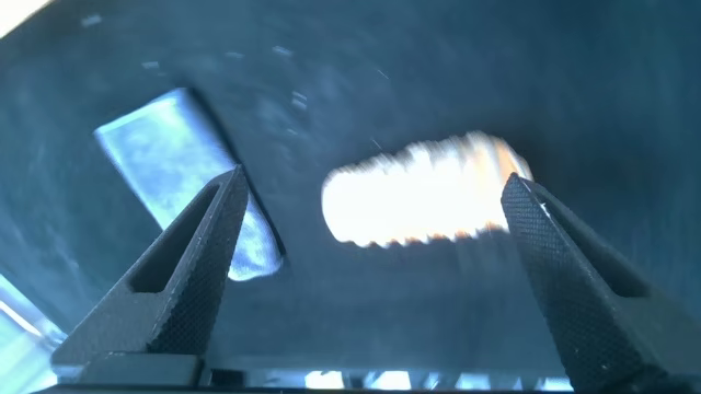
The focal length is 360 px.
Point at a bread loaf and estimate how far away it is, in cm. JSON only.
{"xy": [422, 203], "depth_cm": 23.4}
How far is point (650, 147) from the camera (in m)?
0.207
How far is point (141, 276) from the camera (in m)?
0.081
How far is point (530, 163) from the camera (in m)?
0.234
